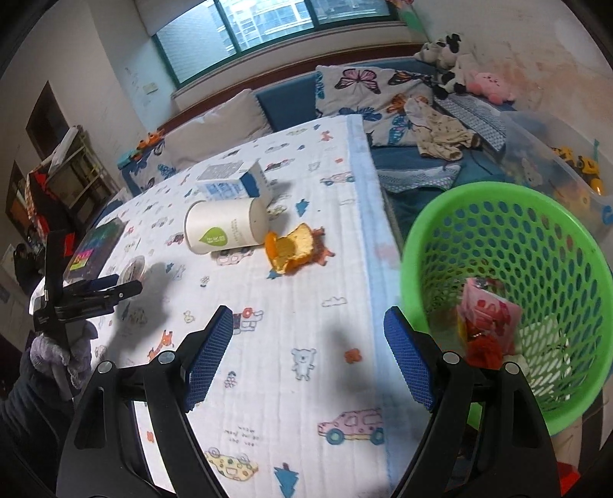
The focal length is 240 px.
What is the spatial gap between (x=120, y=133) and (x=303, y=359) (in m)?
2.032

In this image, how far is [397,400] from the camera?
126 millimetres

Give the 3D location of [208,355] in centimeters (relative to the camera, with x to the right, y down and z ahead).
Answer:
(-4.0, 4.4, 8.2)

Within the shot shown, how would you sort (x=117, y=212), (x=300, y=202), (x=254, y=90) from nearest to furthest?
1. (x=300, y=202)
2. (x=117, y=212)
3. (x=254, y=90)

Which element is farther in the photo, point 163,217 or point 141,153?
point 141,153

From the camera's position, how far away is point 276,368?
170 millimetres

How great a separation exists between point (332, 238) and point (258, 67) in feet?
6.177

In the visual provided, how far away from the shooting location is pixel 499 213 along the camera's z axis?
220 millimetres

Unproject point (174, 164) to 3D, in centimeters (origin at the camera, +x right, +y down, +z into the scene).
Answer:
(-79.6, -49.1, 117.5)

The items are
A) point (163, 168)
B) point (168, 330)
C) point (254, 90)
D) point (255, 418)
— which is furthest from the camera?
point (163, 168)

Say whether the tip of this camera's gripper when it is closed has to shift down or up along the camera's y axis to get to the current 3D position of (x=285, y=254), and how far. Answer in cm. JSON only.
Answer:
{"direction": "up", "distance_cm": 2.9}

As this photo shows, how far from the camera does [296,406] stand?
0.145 m

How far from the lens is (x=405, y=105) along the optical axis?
33.58 inches

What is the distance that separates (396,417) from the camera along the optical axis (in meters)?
0.118

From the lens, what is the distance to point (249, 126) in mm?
1070

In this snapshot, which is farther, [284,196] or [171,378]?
[284,196]

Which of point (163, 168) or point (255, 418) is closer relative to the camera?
point (255, 418)

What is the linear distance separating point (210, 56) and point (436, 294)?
91.52 inches

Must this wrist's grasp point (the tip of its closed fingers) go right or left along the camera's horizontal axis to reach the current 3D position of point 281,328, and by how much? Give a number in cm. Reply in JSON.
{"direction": "left", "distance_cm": 2.4}

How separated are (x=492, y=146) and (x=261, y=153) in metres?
0.798

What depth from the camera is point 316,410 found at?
0.140m

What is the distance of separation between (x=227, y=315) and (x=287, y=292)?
0.111 m

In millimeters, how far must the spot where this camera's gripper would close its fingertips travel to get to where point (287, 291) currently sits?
91

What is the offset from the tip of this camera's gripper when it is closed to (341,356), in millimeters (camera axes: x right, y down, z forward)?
(23, 45, 33)

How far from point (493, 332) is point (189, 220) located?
41.4 centimetres

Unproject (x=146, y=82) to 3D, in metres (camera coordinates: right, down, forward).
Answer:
(-1.299, -1.326, 1.204)

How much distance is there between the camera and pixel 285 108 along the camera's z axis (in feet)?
3.575
